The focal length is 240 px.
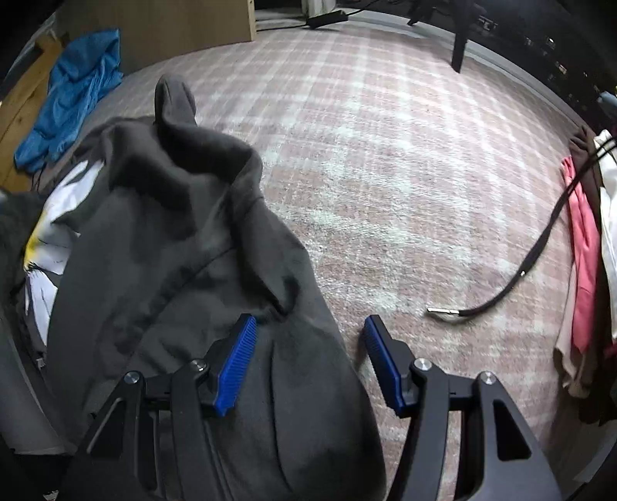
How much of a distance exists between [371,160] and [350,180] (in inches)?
1.27

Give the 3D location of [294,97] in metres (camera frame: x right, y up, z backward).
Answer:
(-0.016, 0.189, -0.236)

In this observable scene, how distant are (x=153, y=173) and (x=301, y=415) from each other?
193mm

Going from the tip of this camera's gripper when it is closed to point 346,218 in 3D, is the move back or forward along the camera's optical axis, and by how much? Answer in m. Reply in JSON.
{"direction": "forward", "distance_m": 0.053}

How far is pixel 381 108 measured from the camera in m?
0.224

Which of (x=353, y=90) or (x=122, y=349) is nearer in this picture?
(x=122, y=349)

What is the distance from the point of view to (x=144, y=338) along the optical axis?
132 mm

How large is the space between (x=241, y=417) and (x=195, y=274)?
10.0 centimetres

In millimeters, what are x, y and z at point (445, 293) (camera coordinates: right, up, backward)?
(105, -28, -158)

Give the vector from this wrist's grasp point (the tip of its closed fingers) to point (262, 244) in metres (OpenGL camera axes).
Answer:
(-0.031, 0.045, -0.021)

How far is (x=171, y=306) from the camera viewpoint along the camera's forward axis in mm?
144

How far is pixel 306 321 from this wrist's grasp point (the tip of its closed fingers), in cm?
0.7

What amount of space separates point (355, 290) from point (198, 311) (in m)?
0.109

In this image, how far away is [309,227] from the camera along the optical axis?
18.1 cm

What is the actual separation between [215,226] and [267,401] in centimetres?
12.1

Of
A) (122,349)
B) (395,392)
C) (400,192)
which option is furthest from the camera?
(400,192)

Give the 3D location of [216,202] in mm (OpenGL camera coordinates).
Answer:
(-68, 40, -163)

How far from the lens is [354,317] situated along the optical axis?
0.159m

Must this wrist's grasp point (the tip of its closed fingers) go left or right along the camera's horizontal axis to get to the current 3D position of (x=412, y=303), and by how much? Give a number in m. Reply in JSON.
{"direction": "right", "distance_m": 0.075}

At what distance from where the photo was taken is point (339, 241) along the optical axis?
177 millimetres

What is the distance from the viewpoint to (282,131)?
0.217 meters

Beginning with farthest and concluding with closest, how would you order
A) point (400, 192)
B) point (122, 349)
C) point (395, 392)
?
point (400, 192) > point (122, 349) > point (395, 392)

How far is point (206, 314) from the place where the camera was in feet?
0.461

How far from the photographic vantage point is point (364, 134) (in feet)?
0.695

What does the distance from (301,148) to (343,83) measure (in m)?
0.136

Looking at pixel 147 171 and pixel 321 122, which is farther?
pixel 321 122

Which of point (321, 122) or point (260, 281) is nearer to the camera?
point (260, 281)
